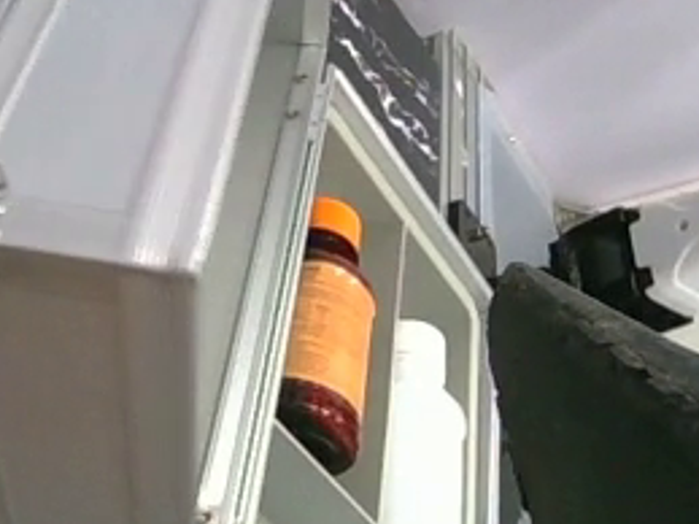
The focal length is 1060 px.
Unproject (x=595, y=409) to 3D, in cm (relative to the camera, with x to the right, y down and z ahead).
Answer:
(2.5, 1.5, 11.7)

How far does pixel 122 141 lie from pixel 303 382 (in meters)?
0.198

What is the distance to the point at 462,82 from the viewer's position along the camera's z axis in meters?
0.949

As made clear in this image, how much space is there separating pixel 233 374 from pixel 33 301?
0.552 feet

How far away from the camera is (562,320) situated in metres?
0.127

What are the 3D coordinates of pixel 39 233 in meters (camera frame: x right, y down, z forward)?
(-0.041, -0.004, 0.137)

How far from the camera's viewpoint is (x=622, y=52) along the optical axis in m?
0.975

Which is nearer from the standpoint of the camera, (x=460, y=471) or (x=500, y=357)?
(x=500, y=357)

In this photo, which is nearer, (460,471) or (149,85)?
(149,85)

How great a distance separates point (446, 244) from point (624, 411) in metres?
0.372

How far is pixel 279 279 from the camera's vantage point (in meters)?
0.334

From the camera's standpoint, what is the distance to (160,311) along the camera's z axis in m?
0.142

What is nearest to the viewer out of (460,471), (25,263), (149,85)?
(25,263)

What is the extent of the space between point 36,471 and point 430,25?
0.822 m

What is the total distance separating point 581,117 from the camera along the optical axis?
41.00 inches

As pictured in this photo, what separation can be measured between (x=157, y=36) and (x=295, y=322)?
0.194 m

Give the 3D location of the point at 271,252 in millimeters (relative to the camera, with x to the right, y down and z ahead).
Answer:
(-25, -3, 340)

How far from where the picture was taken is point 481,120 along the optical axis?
973 millimetres

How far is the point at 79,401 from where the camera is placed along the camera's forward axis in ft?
0.520

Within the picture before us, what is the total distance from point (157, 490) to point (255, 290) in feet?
0.508

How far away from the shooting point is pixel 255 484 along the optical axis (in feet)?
0.978

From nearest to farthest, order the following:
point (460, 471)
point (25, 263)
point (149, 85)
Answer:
point (25, 263) → point (149, 85) → point (460, 471)
